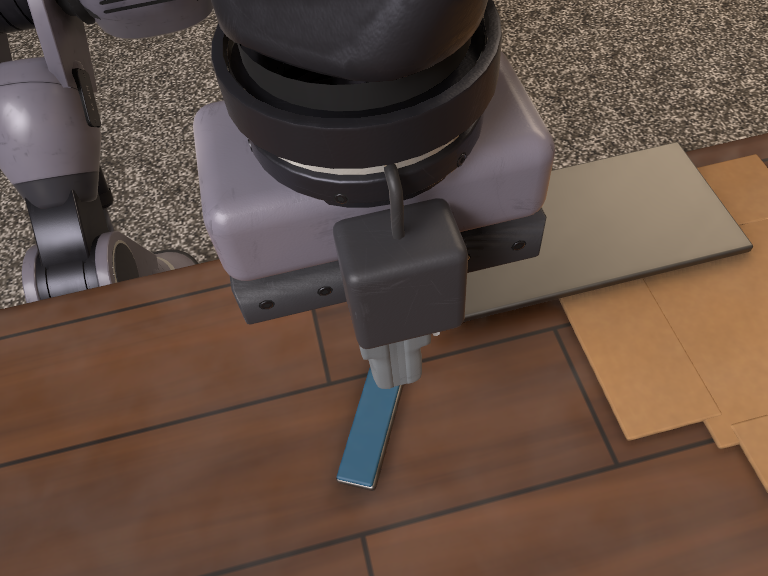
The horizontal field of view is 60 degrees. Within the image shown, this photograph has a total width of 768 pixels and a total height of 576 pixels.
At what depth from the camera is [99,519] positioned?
0.322m

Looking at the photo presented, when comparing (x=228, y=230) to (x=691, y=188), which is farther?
(x=691, y=188)

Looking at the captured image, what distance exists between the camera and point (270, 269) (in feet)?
0.609

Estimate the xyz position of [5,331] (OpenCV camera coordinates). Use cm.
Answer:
(-22.0, 2.5, 38.9)

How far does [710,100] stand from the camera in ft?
4.921

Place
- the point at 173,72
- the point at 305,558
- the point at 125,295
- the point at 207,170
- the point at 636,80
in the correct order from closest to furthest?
the point at 207,170, the point at 305,558, the point at 125,295, the point at 636,80, the point at 173,72

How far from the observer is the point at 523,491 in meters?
0.316

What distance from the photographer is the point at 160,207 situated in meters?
1.424

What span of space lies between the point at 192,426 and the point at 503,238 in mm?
216

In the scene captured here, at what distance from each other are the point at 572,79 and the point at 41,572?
1528 millimetres

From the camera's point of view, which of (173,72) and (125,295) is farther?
(173,72)

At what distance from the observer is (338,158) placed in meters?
0.148

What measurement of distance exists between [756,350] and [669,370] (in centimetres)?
4.8

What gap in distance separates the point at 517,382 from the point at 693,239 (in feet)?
0.447

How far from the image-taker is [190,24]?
0.789 meters

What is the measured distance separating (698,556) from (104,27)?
780 millimetres

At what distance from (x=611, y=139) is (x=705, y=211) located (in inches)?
44.66

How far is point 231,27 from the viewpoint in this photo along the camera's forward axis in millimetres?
146

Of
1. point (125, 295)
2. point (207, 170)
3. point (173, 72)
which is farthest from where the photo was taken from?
point (173, 72)

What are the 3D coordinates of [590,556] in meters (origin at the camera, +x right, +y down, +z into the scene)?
(0.092, 0.119, 0.298)

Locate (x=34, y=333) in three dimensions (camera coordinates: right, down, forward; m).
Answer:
(-0.202, 0.026, 0.387)

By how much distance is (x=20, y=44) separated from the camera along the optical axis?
180.1 centimetres

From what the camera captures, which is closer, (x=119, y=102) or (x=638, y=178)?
(x=638, y=178)
